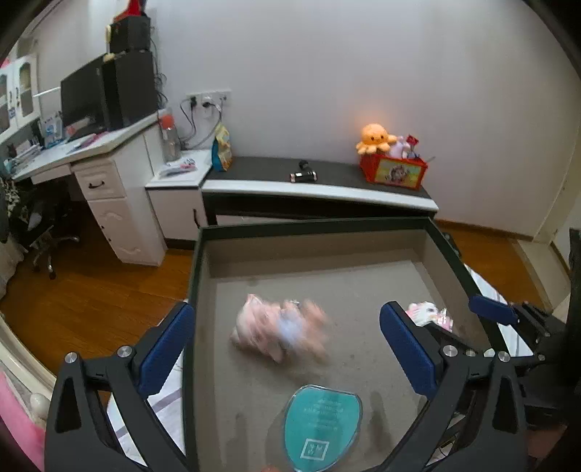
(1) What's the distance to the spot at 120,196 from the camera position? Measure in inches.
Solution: roughly 30.5 inches
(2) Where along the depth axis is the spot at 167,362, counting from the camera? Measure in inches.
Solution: roughly 2.8 inches
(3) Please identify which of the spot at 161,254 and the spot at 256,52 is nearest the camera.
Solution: the spot at 256,52
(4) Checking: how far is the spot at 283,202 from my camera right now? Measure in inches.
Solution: roughly 39.0 inches
